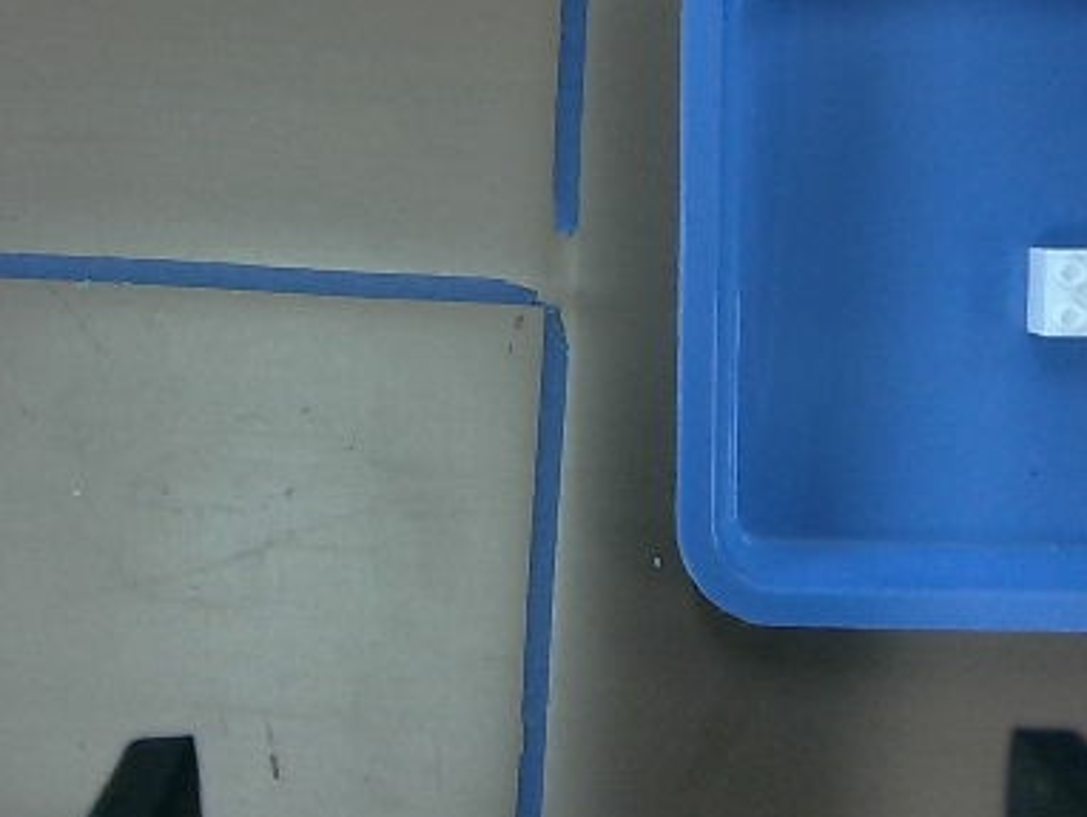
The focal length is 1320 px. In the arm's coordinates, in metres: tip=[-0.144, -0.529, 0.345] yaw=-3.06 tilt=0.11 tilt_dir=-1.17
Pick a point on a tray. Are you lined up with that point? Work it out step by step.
Tray: pixel (1014, 596)
Spot straight below the gripper: (579, 408)
Error right in the picture ~ 0.157 m
Error up in the picture ~ -0.068 m
Picture right, in the arm's axes = (cos(yaw), sin(yaw)) = (cos(-3.06), sin(-3.06)) = (-0.997, -0.082)
Picture up, in the arm's axes = (-sin(yaw), cos(yaw)) = (0.082, -0.997)
Move = error right * picture right + error up * picture up = 0.157 * (-0.997, -0.082) + (-0.068) * (0.082, -0.997) = (-0.162, 0.055) m
Target = tip + move = (-0.144, -0.529) + (-0.162, 0.055) = (-0.306, -0.474) m
Distance to move = sqrt((-0.162)**2 + 0.055**2) = 0.171 m
Lined up (within 0.02 m)? 0.171 >= 0.02, so no
